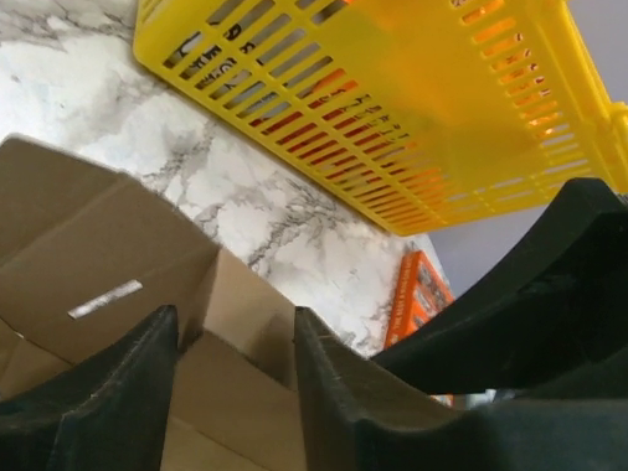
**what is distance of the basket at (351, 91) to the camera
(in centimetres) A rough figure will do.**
around 35 cm

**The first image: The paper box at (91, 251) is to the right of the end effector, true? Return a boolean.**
false

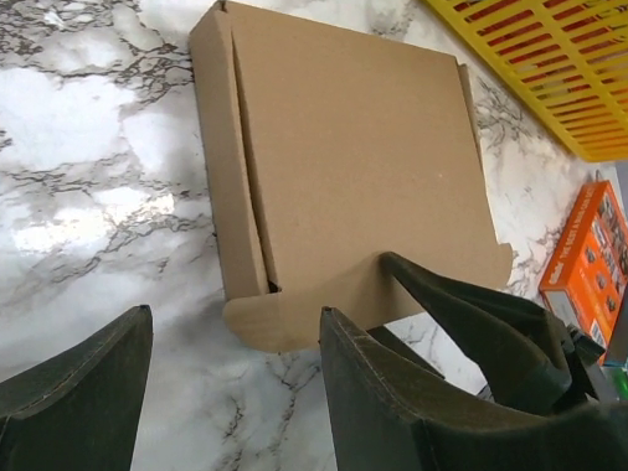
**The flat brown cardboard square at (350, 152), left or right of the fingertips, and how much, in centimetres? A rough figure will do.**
6 cm right

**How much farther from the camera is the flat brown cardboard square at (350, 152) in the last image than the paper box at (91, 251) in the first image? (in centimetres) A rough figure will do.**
10 cm

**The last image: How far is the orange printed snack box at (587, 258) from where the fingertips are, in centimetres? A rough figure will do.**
around 44 cm

